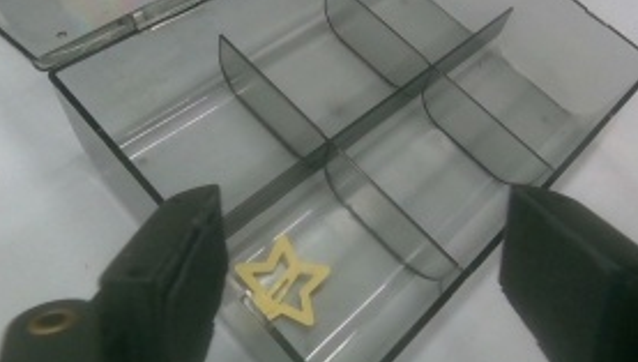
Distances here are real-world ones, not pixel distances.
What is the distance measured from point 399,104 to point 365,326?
0.281 feet

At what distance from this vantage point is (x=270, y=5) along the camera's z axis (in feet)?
0.663

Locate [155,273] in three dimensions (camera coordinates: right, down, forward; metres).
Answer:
(-0.022, 0.013, 0.067)

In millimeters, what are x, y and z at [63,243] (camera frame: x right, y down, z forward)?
(-84, 20, 163)

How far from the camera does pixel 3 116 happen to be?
0.591ft

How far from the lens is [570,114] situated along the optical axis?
233 millimetres

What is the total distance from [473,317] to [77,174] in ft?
0.488

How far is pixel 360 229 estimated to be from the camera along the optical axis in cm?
18.3

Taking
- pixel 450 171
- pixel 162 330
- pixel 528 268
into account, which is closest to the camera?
pixel 162 330

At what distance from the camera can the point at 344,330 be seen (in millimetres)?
166

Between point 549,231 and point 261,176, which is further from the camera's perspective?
point 261,176

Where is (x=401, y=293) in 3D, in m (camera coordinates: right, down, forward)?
(0.029, 0.040, 0.176)

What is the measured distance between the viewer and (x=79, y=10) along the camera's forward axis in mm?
208

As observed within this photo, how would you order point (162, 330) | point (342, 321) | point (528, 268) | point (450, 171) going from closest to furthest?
1. point (162, 330)
2. point (528, 268)
3. point (342, 321)
4. point (450, 171)

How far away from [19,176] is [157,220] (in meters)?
0.115

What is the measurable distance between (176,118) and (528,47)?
0.159 meters

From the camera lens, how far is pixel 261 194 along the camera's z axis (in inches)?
6.38

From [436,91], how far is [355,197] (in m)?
0.058

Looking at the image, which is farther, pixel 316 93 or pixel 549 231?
pixel 316 93

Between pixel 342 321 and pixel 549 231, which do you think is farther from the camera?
pixel 342 321

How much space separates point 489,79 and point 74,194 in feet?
0.595

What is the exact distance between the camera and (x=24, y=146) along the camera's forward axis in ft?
0.578

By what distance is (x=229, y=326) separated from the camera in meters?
0.157
